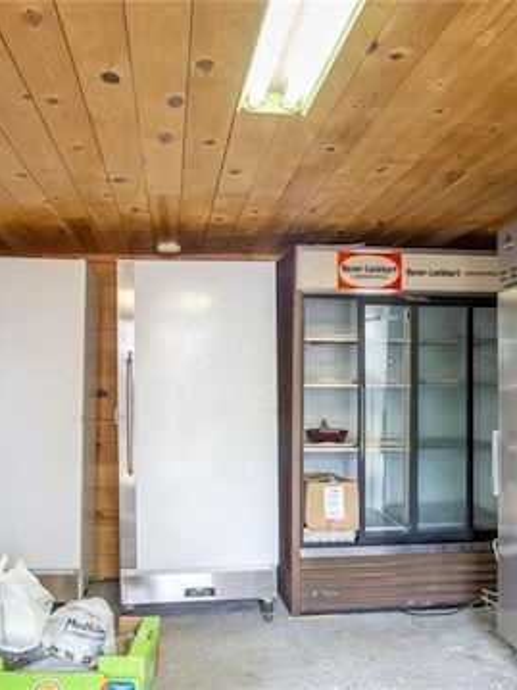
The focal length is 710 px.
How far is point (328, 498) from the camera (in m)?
3.684
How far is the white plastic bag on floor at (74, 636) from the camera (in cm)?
239.6
